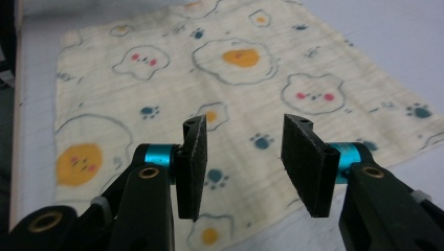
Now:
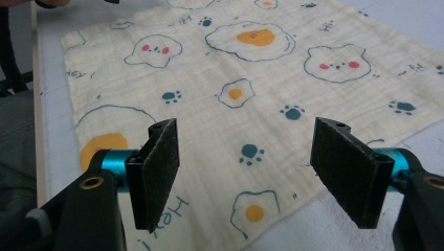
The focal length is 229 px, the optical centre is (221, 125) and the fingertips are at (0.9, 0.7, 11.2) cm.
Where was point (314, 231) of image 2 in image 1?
out of view
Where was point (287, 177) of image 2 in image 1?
[246, 205]
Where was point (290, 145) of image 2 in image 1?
[254, 175]
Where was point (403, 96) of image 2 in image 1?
[370, 134]
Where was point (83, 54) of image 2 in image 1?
[75, 57]
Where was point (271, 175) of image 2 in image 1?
[231, 201]
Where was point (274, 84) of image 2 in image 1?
[250, 110]
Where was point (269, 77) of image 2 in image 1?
[246, 103]
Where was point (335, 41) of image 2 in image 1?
[316, 69]
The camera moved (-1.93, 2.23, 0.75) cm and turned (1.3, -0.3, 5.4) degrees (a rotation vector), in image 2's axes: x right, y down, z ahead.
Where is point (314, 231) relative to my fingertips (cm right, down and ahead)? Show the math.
In image 1: out of view, so can't triangulate
Estimated depth ≈ 11.9 cm
Right of the camera = (x − centre x) × depth ÷ focal length = (314 − 221) × 11.9 ÷ 229 = 4.8 cm
Down from the camera = (y − centre y) × depth ÷ focal length = (231 − 125) × 11.9 ÷ 229 = 5.5 cm
Offset = (right, down, depth) − fingertips = (4.8, 5.5, 11.9) − (0.9, 0.7, 11.2) = (3.9, 4.8, 0.7) cm
Would closing now pinch that exact spot? no
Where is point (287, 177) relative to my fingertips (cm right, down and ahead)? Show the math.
In image 1: (246, 205)
Lens distortion: small
With the camera's turn undone = (246, 205) rotated by (-1.3, 0.3, -5.4) degrees = (255, 208)
Disparity in x = 255 − 287 = -32 px
Pixels from centre = 255 − 221 = 34 px
Depth = (focal length × move right − pixels from centre × move ahead) ÷ disparity = (229 × (-1.93) − 34 × 0.75) ÷ (-32) = (-441.97 − 25.5) ÷ (-32) = -467.47 ÷ (-32) = 14.6 cm
Right of the camera = (x − centre x) × depth ÷ focal length = (287 − 221) × 14.6 ÷ 229 = 4.2 cm
Down from the camera = (y − centre y) × depth ÷ focal length = (177 − 125) × 14.6 ÷ 229 = 3.3 cm
Offset = (right, down, depth) − fingertips = (4.2, 3.3, 14.6) − (0.9, 0.7, 11.2) = (3.3, 2.6, 3.4) cm
Would closing now pinch that exact spot? no
